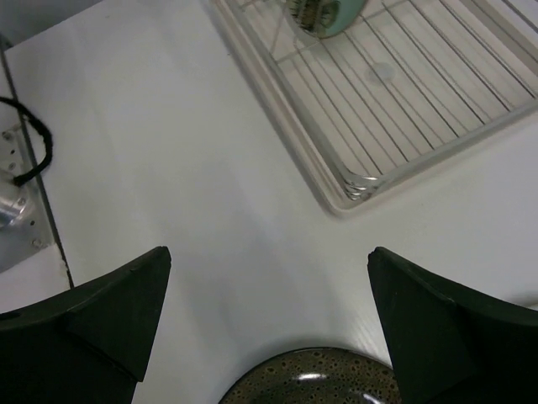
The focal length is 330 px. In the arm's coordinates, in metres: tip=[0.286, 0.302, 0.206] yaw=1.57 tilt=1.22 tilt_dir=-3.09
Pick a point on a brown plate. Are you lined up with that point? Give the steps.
Brown plate: at (313, 374)
Going straight down, the gripper lands at: (299, 297)
Gap right in the image ≈ 0.012 m
Gap up in the image ≈ -0.073 m
Image right, in the arm's axes = (cos(yaw), sin(yaw)) = (cos(1.57), sin(1.57)) = (0.001, 1.000)
Image up, in the arm's axes = (-sin(yaw), cos(yaw)) = (-1.000, 0.001)
Move = gap right × image right + gap up × image up = 0.012 × (0.001, 1.000) + (-0.073) × (-1.000, 0.001) = (0.073, 0.012) m
Target = tip + move = (0.286, 0.302) + (0.073, 0.012) = (0.359, 0.314) m
Distance to move = √(0.073² + 0.012²) = 0.074 m
Lined up (within 0.02 m)? 0.074 ≥ 0.02, so no
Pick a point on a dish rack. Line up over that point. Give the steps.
Dish rack: at (372, 103)
Going straight down, the gripper lands at: (299, 297)
Gap right in the image ≈ 0.098 m
Gap up in the image ≈ 0.226 m
Image right, in the arm's axes = (cos(yaw), sin(yaw)) = (cos(1.57), sin(1.57)) = (0.001, 1.000)
Image up, in the arm's axes = (-sin(yaw), cos(yaw)) = (-1.000, 0.001)
Move = gap right × image right + gap up × image up = 0.098 × (0.001, 1.000) + 0.226 × (-1.000, 0.001) = (-0.226, 0.098) m
Target = tip + move = (0.286, 0.302) + (-0.226, 0.098) = (0.060, 0.400) m
Distance to move = √((-0.226)² + 0.098²) = 0.246 m
Lined up already (within 0.02 m)? 0.246 ≥ 0.02, so no
